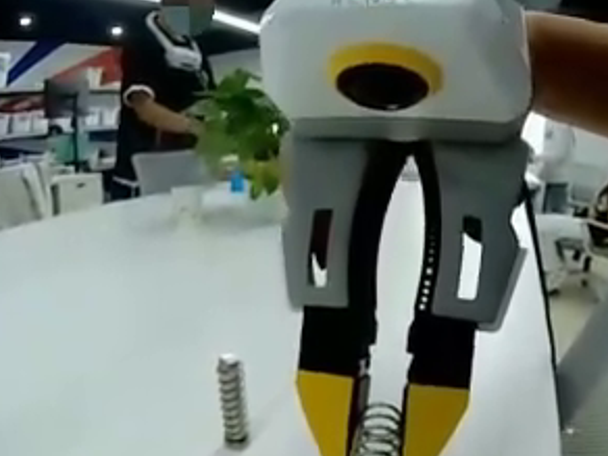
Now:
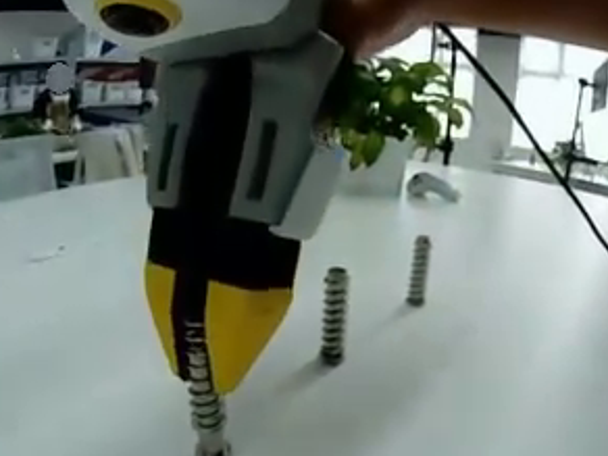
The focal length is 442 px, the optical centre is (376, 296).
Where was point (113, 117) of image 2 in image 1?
[20, 149]
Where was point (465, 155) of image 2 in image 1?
hidden
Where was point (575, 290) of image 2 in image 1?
hidden
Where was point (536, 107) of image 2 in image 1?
hidden
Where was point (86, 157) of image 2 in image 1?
out of view
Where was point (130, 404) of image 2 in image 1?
out of view
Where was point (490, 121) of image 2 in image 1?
hidden
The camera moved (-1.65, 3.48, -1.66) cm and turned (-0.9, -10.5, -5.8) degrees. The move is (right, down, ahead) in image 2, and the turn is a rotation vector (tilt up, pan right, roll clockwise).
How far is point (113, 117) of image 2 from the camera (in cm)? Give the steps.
In image 1: (20, 149)
Lens distortion: too large to triangulate
Estimated depth ≈ 406.4 cm
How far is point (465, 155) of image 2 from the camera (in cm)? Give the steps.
In image 1: hidden, so can't triangulate
Estimated depth ≈ 452.0 cm
